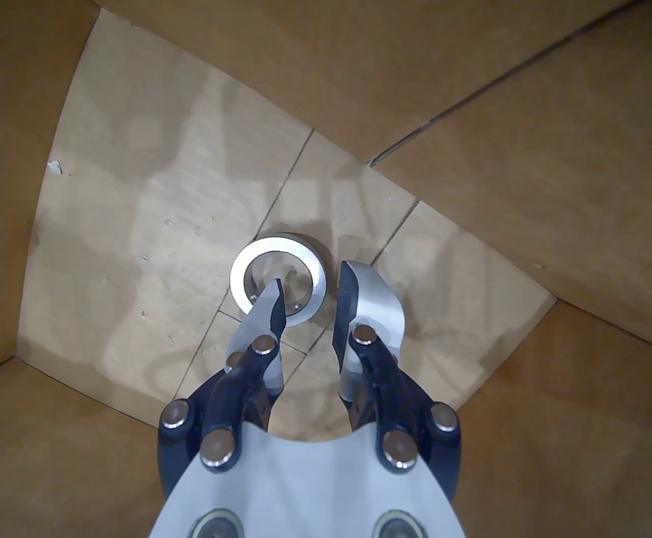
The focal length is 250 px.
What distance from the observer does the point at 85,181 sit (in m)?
0.127

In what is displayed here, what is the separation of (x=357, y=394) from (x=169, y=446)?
5.5 centimetres

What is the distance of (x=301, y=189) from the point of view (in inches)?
5.32

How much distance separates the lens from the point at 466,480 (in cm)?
13.3

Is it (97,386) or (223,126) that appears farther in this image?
(97,386)

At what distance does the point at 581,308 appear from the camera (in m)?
0.130

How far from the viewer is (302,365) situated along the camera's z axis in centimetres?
16.3

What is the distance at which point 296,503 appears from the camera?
0.050 m

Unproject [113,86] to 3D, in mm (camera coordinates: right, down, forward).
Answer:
(-108, -90, 116)

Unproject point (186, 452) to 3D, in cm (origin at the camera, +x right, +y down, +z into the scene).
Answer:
(-3.8, 5.1, 6.4)

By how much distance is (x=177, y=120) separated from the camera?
12.3cm

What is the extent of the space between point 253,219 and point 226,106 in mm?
58

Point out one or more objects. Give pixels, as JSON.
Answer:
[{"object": "metal ring", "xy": [241, 278]}]

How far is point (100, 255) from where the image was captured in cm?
13.8

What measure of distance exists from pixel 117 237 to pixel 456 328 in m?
0.211

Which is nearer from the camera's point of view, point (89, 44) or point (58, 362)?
point (89, 44)

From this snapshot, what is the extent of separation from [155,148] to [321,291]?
0.378ft

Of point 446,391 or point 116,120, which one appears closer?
point 116,120
